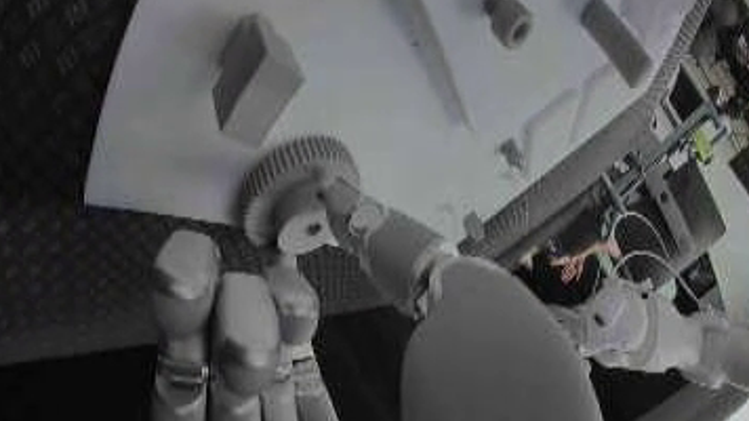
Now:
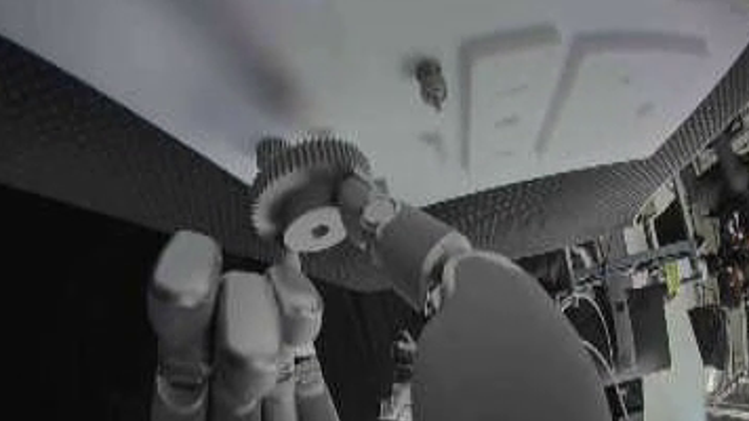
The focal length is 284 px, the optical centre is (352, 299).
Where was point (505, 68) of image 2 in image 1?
[550, 123]
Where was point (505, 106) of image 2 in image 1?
[550, 137]
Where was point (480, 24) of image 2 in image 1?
[534, 109]
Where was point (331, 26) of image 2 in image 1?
[461, 152]
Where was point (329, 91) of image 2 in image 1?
[453, 182]
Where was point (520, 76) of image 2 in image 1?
[557, 121]
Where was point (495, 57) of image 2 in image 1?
[544, 123]
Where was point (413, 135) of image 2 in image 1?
[495, 179]
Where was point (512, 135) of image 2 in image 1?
[553, 146]
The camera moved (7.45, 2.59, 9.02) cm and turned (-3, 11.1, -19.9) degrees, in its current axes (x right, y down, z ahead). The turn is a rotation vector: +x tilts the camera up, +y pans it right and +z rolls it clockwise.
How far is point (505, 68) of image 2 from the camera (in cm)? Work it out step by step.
Same point in image 1: (550, 123)
Lens distortion: too large to triangulate
Depth by eye ~ 11.5 cm
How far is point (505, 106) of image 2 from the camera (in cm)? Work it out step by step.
Same point in image 1: (550, 137)
Lens distortion: too large to triangulate
Depth by eye ~ 14.3 cm
